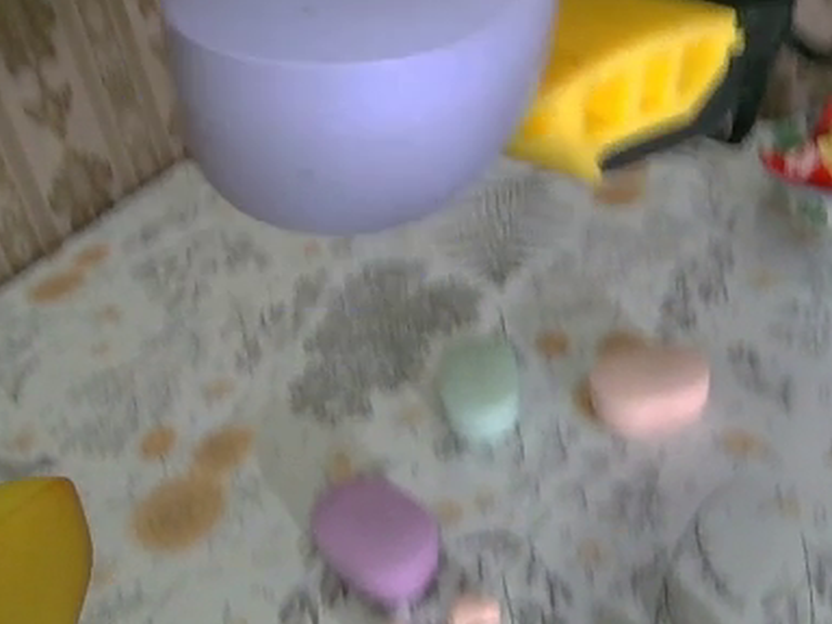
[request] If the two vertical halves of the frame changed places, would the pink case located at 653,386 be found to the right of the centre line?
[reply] No.
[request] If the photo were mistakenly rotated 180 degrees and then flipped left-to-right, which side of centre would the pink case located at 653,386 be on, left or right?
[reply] Right.
